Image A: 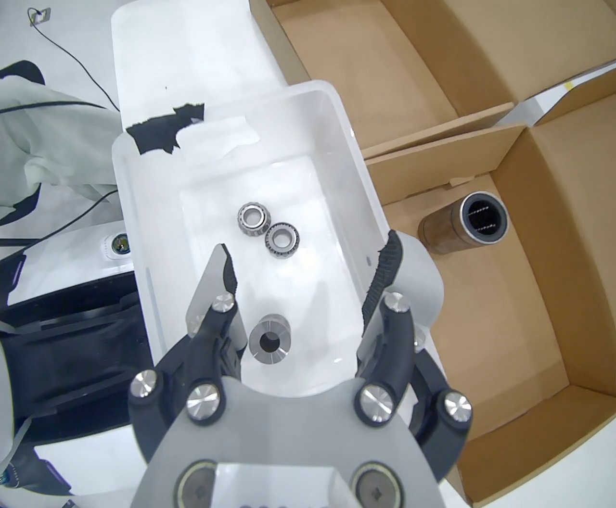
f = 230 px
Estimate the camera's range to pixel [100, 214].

~18.9 in.

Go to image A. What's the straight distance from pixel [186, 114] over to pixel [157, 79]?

~7.9 in.

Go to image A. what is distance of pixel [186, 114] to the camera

~7.3 in.

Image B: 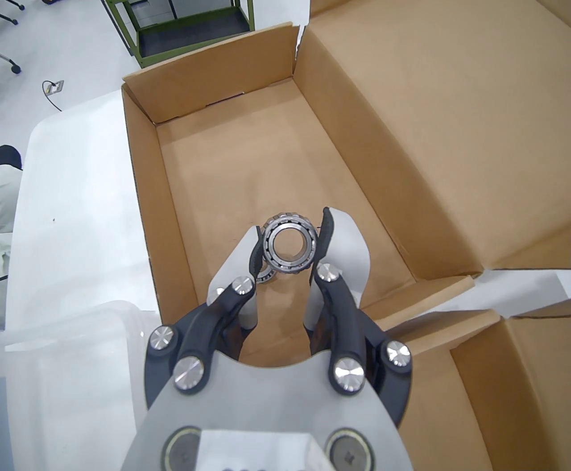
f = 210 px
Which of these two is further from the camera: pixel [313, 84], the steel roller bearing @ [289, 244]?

Pixel [313, 84].

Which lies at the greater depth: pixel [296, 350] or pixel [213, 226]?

Pixel [213, 226].

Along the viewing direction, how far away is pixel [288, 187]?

~9.2 in.

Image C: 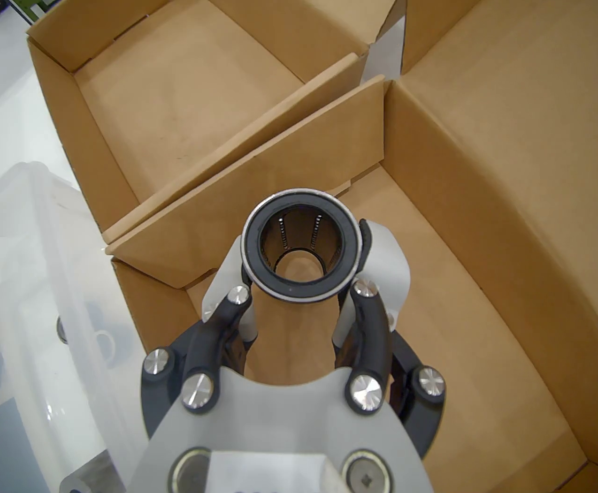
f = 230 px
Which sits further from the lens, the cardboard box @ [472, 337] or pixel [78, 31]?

Pixel [78, 31].

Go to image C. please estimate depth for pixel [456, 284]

~6.6 in.

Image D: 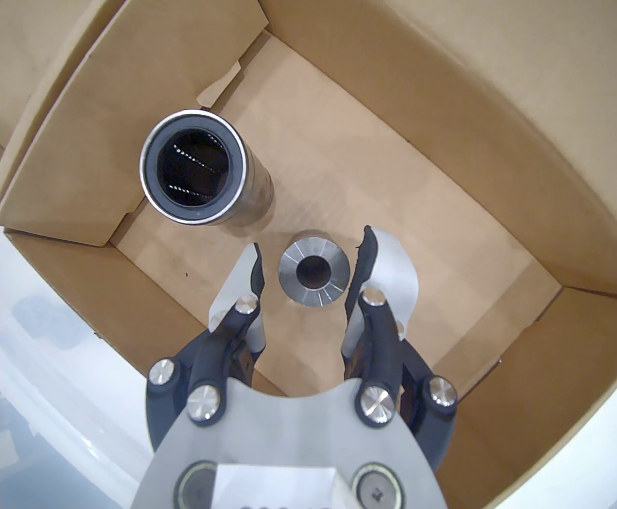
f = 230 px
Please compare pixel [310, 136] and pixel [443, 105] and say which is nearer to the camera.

Pixel [443, 105].

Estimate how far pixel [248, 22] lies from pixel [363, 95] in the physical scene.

~3.4 in.

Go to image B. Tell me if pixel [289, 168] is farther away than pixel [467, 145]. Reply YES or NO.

YES.

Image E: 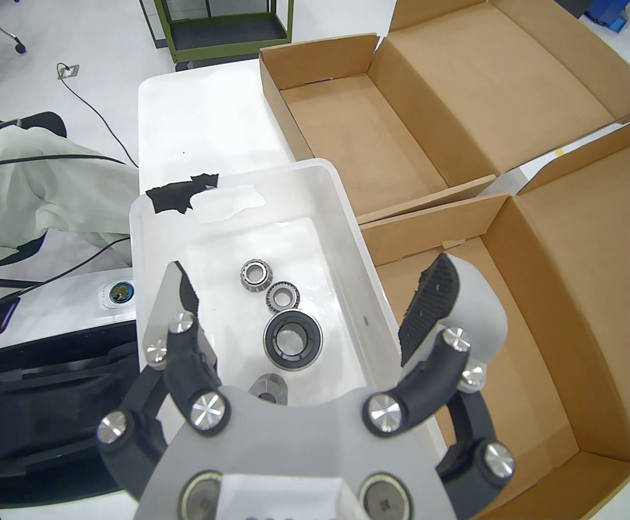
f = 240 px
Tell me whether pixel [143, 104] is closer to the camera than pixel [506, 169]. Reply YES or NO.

NO.

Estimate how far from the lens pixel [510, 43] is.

~12.4 in.

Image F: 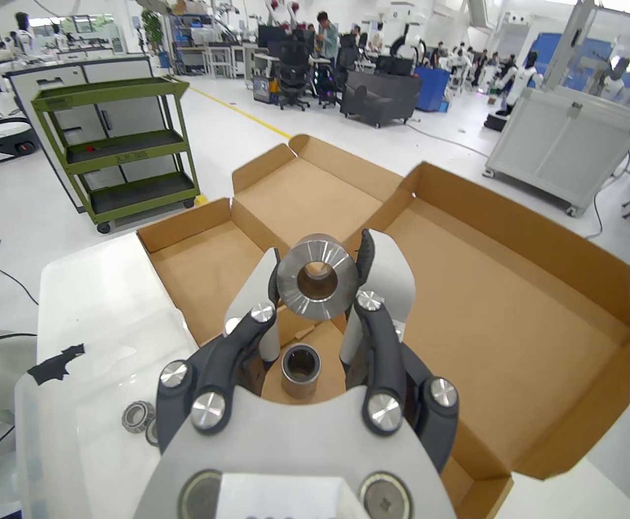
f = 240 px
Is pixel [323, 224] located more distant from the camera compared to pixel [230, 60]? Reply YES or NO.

NO.

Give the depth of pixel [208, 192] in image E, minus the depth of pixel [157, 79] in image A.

-3.0 in.

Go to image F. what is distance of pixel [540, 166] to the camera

~65.6 in.

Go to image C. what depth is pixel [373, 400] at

~2.2 in.

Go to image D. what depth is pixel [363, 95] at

~5.8 in.

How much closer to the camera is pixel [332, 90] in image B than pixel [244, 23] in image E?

40.0 in.

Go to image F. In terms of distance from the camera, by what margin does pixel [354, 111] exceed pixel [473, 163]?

~25.5 in.

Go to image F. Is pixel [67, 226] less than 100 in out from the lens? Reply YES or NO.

YES.

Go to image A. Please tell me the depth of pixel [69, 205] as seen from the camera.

~33.9 in.

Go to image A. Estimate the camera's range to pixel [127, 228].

~6.7 in.

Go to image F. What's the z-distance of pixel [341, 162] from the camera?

~20.7 in.

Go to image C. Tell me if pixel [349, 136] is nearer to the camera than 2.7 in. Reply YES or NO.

NO.

